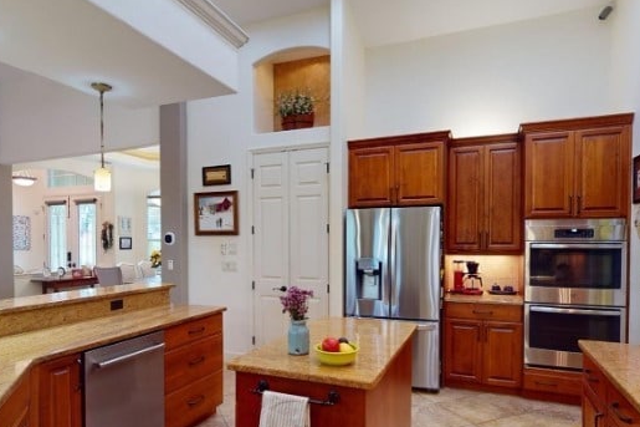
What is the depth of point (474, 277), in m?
4.193
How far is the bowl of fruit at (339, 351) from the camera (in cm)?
172.5
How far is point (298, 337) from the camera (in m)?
1.893
